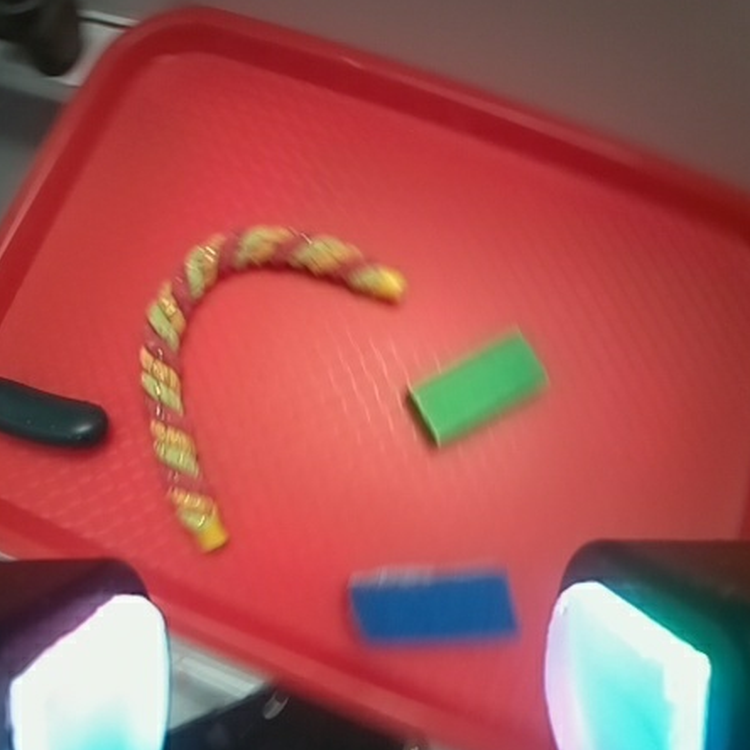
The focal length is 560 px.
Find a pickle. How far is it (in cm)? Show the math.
Location: (32, 414)
Edges: (26, 439), (40, 390)
Apparent size = sqrt((40 - 26)**2 + (439 - 390)**2) = 51 px
Actual size ~ 2.4 cm
Distance = focal length * actual size / apparent size = 560 * 2.4 / 51 = 26.4 cm
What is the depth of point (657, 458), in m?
0.27
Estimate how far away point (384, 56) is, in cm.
29.8
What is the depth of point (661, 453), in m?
0.27
